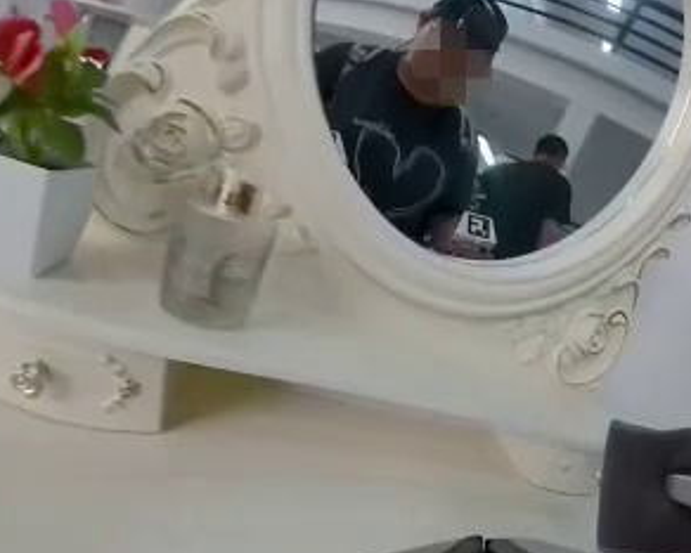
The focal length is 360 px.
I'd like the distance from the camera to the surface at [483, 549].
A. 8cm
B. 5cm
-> A
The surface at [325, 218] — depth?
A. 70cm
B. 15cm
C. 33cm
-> C
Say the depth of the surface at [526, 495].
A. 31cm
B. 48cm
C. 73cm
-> A
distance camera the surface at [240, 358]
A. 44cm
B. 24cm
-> B
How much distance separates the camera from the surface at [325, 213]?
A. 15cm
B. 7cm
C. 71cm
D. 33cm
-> D
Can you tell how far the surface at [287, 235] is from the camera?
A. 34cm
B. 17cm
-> A
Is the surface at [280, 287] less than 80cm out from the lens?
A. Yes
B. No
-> A
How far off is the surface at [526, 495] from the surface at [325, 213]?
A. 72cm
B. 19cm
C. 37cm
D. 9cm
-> C
